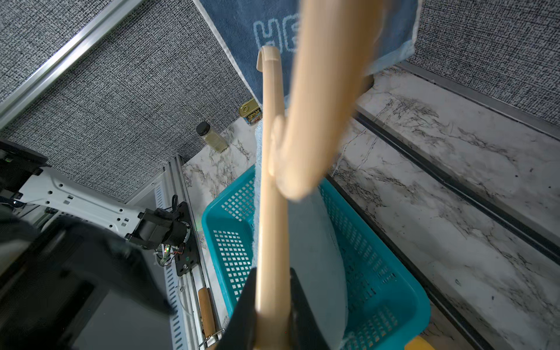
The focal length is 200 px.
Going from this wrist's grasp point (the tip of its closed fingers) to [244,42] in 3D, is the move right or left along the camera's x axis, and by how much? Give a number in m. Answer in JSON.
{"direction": "left", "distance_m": 0.038}

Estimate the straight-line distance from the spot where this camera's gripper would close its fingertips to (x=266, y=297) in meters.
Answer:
0.025

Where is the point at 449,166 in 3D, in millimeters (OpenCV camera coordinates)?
(348, -7, 384)

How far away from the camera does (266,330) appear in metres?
0.066

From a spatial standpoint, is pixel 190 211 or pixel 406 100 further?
pixel 190 211

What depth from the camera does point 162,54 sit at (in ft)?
1.825

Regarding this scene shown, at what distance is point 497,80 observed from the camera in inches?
15.84

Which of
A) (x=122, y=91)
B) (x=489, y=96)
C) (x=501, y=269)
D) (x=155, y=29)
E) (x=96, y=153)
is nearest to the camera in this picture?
(x=501, y=269)

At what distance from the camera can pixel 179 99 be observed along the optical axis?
0.650 m

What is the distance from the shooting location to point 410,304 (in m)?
0.259

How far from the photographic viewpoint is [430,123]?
0.434 metres

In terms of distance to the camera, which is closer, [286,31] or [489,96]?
[286,31]

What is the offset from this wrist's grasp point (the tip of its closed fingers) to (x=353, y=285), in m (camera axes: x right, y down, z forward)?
(0.147, 0.148, 0.265)

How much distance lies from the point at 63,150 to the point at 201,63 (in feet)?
1.573

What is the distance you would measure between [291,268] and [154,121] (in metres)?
0.724

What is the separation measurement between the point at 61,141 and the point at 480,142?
103.8 cm

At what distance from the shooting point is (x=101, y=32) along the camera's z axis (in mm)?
457

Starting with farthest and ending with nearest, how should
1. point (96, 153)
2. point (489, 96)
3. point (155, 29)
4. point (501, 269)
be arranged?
point (96, 153), point (155, 29), point (489, 96), point (501, 269)

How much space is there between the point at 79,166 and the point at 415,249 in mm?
934

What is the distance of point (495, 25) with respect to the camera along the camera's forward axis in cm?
35.8

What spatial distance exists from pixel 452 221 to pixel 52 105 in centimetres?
94.5

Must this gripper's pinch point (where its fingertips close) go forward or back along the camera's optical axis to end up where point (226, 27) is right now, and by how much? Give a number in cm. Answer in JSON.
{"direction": "forward", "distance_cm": 15.3}

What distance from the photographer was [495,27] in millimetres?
360

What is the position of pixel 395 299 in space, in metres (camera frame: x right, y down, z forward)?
(0.192, 0.189, 0.305)

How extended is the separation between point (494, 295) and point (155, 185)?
91.0cm

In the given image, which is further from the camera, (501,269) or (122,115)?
(122,115)

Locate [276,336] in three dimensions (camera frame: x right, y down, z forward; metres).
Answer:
(0.001, 0.052, 0.065)
